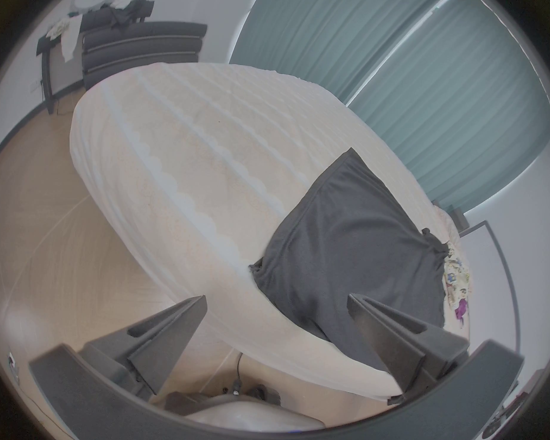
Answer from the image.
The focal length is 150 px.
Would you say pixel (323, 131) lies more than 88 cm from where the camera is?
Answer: No
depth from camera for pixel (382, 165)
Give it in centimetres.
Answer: 52.5
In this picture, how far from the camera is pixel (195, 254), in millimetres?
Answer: 121
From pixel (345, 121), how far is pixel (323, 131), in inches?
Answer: 14.5
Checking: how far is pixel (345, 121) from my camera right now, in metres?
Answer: 0.605
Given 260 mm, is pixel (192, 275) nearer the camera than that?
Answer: Yes
